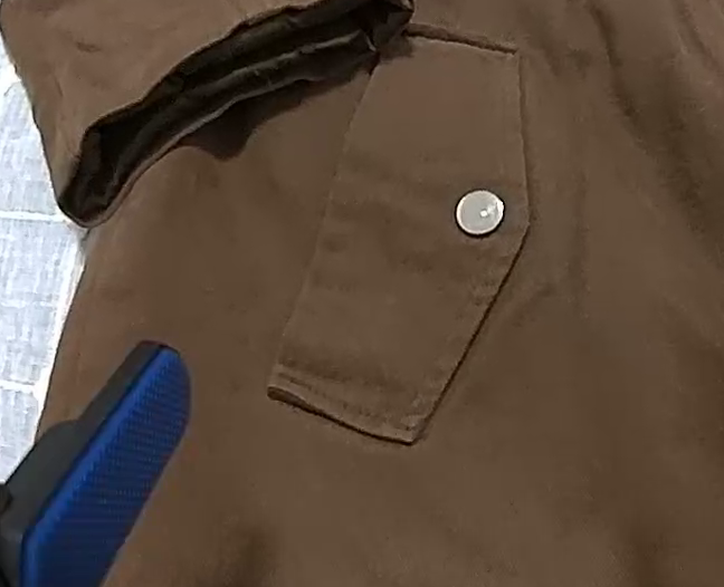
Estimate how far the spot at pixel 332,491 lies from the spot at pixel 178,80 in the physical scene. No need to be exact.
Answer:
Approximately 15 cm
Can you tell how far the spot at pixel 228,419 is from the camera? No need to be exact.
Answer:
Approximately 21 cm
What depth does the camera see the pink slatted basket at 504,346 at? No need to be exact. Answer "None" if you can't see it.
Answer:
None
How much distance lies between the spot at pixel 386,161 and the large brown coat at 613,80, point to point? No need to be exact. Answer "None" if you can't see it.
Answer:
Approximately 8 cm
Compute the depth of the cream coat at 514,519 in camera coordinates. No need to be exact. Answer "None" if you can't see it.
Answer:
None
